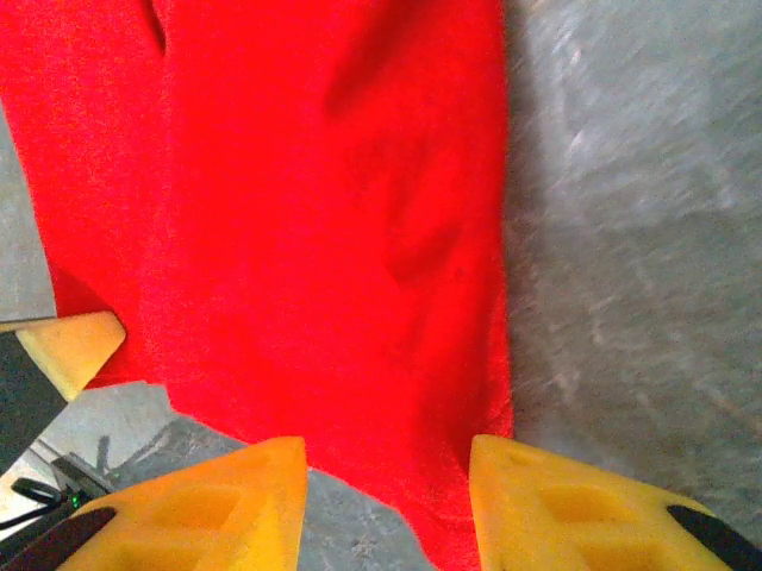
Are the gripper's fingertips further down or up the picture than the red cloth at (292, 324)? down
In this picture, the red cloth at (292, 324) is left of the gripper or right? left
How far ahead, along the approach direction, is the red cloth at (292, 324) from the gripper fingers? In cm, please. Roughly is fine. 4 cm
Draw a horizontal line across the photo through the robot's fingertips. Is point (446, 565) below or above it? below
